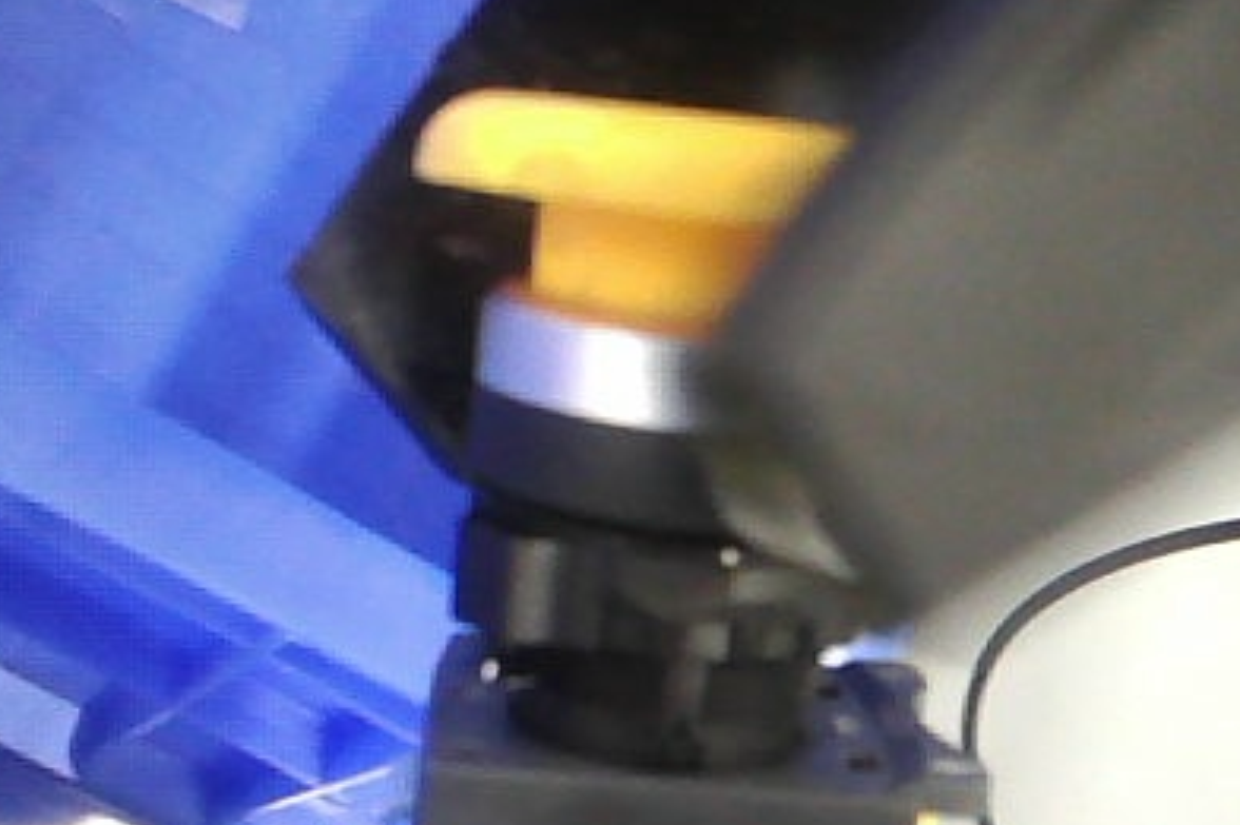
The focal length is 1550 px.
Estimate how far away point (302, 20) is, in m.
0.365
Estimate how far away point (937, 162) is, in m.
0.068
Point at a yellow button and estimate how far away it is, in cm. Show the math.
Position in the image: (662, 203)
Endpoints: (611, 321), (636, 102)
Size in pixels = sqrt((636 - 611)^2 + (321 - 102)^2) = 220 px
True size: about 1.2 cm
Depth = focal length * true size / size in pixels = 1550 * 1.2 / 220 = 8.5 cm
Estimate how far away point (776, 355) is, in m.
0.069
